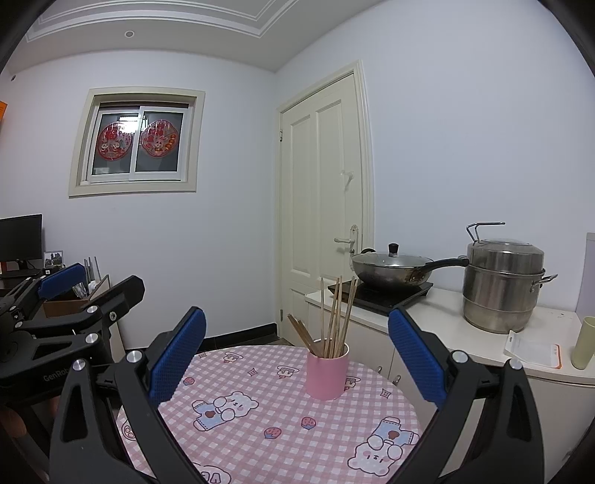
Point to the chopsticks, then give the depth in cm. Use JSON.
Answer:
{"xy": [335, 317], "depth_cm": 45.2}

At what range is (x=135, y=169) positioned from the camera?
134.2 cm

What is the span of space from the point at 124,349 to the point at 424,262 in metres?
1.973

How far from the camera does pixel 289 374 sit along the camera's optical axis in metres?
0.465

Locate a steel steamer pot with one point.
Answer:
(502, 287)

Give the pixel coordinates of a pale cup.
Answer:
(584,343)

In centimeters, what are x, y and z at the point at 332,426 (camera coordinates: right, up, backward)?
(6.2, -31.6, -29.9)

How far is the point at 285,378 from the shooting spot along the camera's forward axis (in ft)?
1.482

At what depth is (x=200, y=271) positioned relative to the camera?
5.289 feet

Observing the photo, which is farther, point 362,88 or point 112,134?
point 112,134

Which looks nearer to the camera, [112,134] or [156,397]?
[156,397]

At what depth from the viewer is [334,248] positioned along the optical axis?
1.389 m

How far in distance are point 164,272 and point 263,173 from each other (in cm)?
110.8

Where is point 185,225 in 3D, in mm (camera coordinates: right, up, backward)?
(-795, 126, -1529)

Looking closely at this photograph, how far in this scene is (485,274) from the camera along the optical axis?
445mm

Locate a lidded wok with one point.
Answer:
(391, 266)

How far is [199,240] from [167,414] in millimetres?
1434

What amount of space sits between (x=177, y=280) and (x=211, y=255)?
33.0 centimetres

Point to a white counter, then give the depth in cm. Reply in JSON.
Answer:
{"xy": [483, 335], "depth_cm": 41.2}

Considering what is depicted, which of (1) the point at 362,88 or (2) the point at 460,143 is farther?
(1) the point at 362,88

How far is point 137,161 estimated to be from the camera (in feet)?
4.415

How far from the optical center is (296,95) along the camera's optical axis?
157.3 cm
